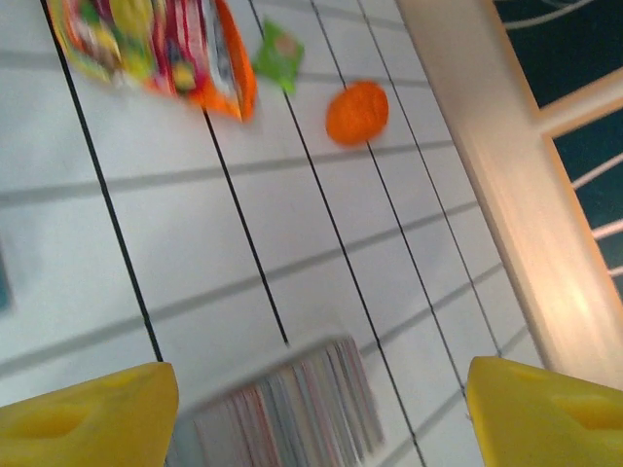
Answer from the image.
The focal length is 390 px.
Exercise: find the lateral displacement from the fingertips to the snack pouch near (x=173, y=48). (in centimetres) Answer in a sentence. Lining my fingers up with the snack pouch near (x=173, y=48) takes a sideways move of 10.8 centimetres to the left.
If the end effector travels 56 centimetres straight along where it's pointed, does it stop short of the snack pouch near (x=173, y=48)? Reply YES or NO. NO
